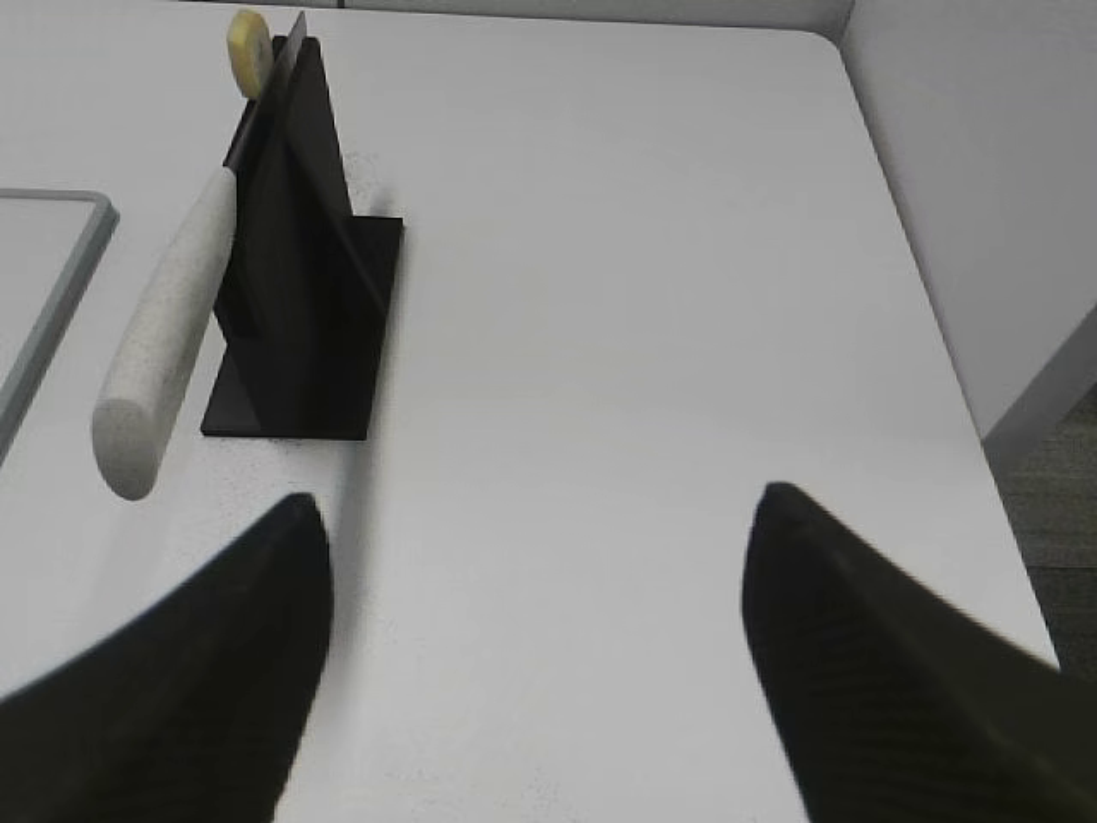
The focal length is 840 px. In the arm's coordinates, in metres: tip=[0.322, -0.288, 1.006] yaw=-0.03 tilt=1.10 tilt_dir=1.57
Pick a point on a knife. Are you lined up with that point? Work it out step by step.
Knife: at (163, 352)
Going straight down, the gripper lands: below the picture
Offset right in the picture ≈ -0.114 m
Offset up in the picture ≈ 0.110 m
Picture right, in the arm's axes = (cos(yaw), sin(yaw)) = (cos(-0.03), sin(-0.03)) = (1.000, -0.030)
Picture up, in the arm's axes = (-sin(yaw), cos(yaw)) = (0.030, 1.000)
Move = offset right · picture right + offset up · picture up = -0.114 · (1.000, -0.030) + 0.110 · (0.030, 1.000) = (-0.111, 0.113) m
New position = tip + move = (0.322, -0.288) + (-0.111, 0.113) = (0.211, -0.175) m
Length of the move = √((-0.111)² + 0.113²) = 0.158 m
Lined up (within 0.02 m)? 0.158 ≥ 0.02, so no
